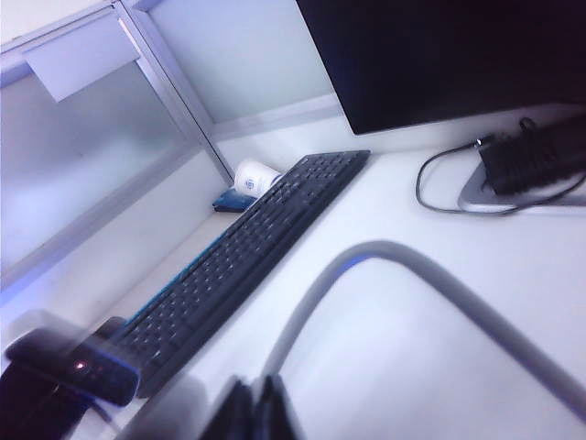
Q: What's the range from the camera to point (180,234)?
A: 86.4 cm
Q: Farther one, point (104,293) or point (363,371)?
A: point (104,293)
Q: What depth would a depth sensor at the camera report for point (125,265)?
A: 78.5 cm
Q: How far does point (20,139) lie from the point of view of this shot?
A: 68.2 cm
